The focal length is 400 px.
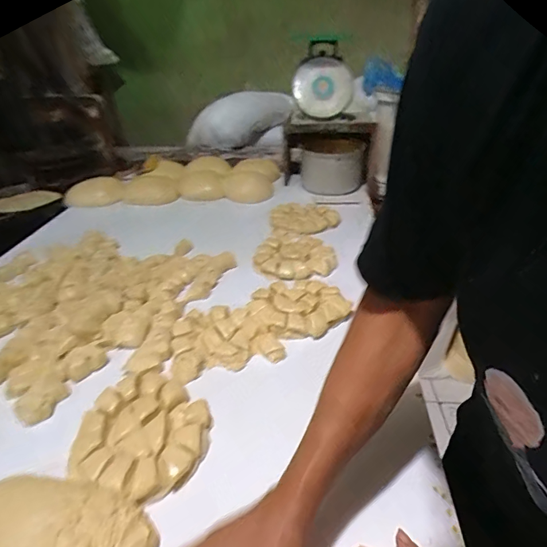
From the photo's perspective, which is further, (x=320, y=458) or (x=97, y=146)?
(x=97, y=146)

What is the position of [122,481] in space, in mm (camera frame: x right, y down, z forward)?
(-184, 254, 487)

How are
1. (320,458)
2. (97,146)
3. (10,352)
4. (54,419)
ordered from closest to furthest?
(320,458)
(54,419)
(10,352)
(97,146)

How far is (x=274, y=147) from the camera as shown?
78.87 inches

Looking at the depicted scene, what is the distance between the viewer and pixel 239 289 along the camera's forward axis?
36.71 inches

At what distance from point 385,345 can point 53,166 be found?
5.677ft

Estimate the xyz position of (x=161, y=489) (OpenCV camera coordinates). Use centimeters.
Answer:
(-13.8, 26.6, 49.2)

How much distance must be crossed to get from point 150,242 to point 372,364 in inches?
43.55

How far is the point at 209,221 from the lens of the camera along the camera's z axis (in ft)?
4.848

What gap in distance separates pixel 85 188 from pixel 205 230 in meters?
0.451

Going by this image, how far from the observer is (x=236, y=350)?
68.9 centimetres

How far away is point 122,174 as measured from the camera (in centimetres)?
158.1

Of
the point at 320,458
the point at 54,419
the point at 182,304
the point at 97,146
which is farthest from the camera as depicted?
the point at 97,146

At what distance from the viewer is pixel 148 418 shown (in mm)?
571

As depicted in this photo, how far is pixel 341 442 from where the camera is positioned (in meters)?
0.383

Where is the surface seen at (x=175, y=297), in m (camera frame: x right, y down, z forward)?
(-0.209, 0.050, 0.847)

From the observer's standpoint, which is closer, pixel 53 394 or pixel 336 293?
pixel 53 394

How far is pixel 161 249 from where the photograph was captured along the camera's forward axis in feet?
4.613

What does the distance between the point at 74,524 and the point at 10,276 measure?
74.9cm

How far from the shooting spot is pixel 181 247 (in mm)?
1035

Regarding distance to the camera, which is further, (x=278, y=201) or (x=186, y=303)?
(x=278, y=201)

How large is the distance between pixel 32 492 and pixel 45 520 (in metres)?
0.050

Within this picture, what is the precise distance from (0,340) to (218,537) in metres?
0.606
